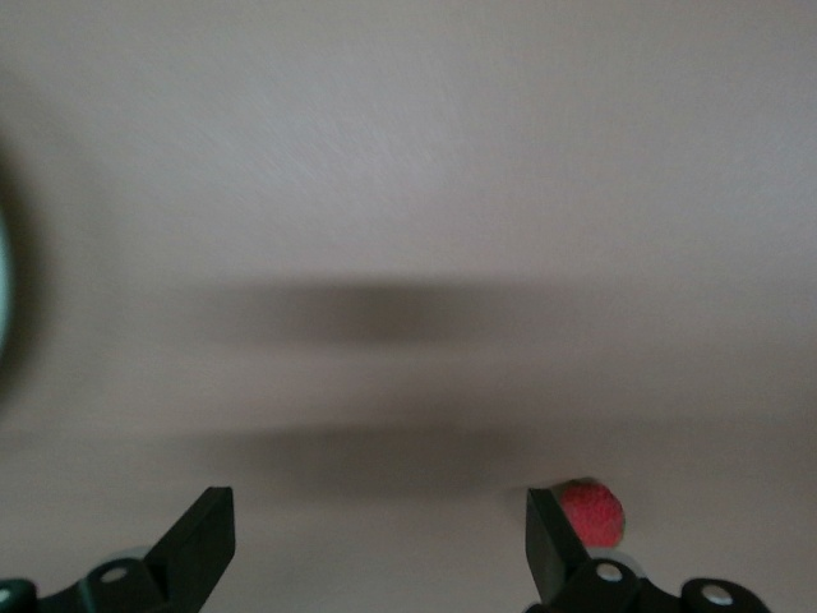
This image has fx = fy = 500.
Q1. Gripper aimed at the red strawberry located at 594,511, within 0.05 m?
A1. no

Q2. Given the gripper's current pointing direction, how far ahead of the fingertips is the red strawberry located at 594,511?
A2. 7.1 cm

